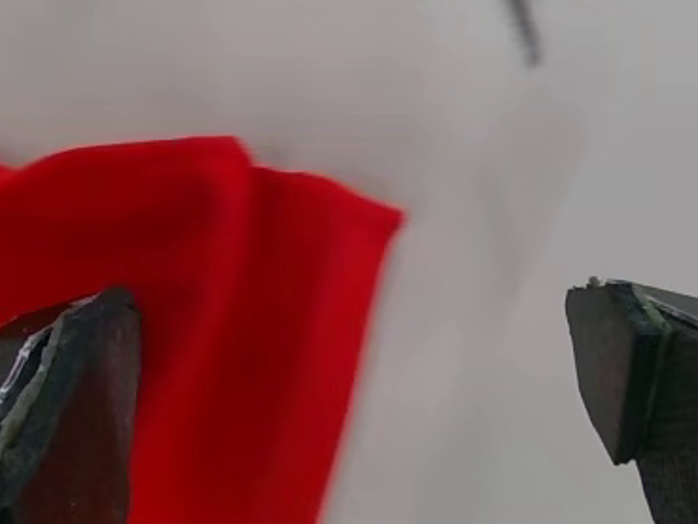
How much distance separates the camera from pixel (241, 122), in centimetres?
Approx. 10.5 cm.
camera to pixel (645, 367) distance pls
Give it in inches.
Approx. 3.3 in.
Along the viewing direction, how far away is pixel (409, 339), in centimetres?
Approx. 10.9 cm.
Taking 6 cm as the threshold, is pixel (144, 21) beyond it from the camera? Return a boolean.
True
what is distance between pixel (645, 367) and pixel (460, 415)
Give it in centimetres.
Approx. 3.1 cm.
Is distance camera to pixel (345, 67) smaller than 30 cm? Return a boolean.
True
